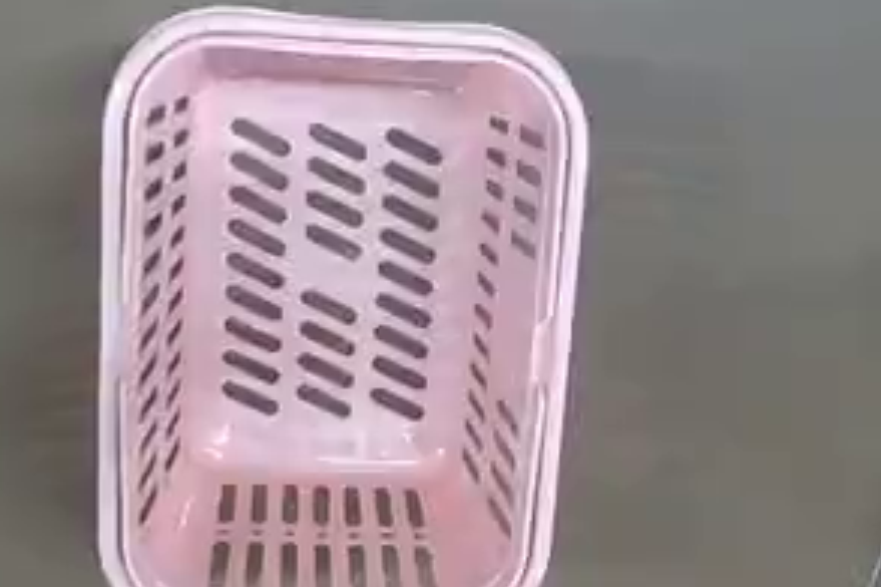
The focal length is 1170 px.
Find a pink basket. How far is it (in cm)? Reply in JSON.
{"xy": [341, 200], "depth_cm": 63.3}
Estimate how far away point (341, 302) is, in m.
0.645
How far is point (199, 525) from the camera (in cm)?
58.4
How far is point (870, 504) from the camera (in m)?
0.702
